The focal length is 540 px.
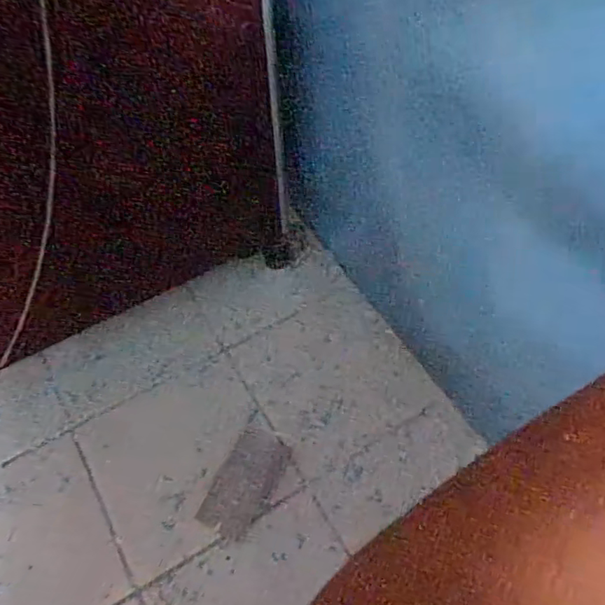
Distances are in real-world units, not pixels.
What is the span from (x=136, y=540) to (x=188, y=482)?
0.080 m

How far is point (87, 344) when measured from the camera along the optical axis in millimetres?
677

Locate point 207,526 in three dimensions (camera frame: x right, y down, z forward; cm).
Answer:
(-10.3, 24.3, 59.3)

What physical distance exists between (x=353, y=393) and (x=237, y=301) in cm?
18.2

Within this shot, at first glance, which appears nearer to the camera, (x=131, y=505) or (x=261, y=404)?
(x=131, y=505)

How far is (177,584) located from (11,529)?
24.3 centimetres

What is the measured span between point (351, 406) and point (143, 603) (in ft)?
1.009

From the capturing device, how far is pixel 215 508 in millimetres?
599

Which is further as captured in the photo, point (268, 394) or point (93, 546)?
point (268, 394)

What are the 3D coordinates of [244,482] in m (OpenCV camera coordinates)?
(-0.065, 0.201, 0.609)

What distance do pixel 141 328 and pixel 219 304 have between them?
123 millimetres

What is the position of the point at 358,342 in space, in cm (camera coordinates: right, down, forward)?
(7.1, 5.0, 69.4)

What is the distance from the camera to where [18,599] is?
0.574 metres

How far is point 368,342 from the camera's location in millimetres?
698

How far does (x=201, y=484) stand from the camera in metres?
0.608

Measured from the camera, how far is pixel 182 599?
22.28 inches

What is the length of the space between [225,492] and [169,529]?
0.069 m

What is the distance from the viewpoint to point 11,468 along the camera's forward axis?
664mm

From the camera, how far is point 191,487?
60.5 centimetres

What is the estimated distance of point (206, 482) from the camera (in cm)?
60.9

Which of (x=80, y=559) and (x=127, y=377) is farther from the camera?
(x=127, y=377)
